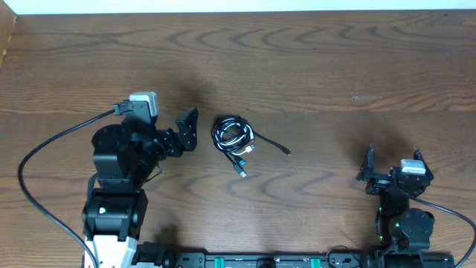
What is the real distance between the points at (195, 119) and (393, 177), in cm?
41.5
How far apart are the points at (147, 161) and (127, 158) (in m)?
0.066
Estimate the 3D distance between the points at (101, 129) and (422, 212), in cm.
55.5
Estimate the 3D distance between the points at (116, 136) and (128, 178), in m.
0.065
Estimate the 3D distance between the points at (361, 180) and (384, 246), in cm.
14.3
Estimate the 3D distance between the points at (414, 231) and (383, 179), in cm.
13.3
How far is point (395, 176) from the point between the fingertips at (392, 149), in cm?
8.3
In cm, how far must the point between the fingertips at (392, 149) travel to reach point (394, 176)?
8.4
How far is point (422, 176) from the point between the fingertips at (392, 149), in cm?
8.4
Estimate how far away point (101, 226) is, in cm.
48.9
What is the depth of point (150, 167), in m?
0.585
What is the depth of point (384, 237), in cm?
65.9
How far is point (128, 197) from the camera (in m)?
0.515
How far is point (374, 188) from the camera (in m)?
0.705
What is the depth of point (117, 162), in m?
0.486
